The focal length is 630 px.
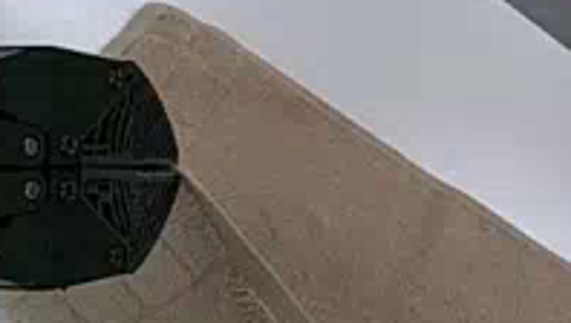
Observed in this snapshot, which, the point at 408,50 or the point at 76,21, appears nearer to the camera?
the point at 76,21

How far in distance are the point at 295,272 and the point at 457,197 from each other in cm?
13.3

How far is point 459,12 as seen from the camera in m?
0.506

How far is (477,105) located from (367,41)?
9.8cm

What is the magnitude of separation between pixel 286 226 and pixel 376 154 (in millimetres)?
85

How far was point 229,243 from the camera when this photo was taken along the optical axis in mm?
342

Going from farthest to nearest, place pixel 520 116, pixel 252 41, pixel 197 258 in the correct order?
pixel 520 116, pixel 252 41, pixel 197 258

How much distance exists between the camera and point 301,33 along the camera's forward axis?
43.3 centimetres

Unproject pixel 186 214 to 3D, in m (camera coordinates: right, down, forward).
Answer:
(-0.050, 0.028, 0.341)

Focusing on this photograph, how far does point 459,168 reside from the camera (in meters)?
0.430

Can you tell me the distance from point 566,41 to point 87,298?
6.549ft

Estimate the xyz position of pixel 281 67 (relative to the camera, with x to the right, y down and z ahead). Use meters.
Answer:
(-0.001, -0.061, 0.413)

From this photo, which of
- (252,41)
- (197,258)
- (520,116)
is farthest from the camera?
(520,116)

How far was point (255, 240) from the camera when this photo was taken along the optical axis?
34.7 centimetres

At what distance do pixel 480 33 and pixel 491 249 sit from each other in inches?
7.78

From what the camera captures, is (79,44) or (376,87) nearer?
(79,44)

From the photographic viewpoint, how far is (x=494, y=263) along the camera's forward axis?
397 millimetres

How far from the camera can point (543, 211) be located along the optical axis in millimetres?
441

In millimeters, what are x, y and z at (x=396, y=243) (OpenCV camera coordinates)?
(69, 50, 376)

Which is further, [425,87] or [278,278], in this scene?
[425,87]

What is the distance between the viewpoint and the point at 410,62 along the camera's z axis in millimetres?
458

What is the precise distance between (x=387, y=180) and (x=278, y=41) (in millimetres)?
117

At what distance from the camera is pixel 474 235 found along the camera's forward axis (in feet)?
1.319
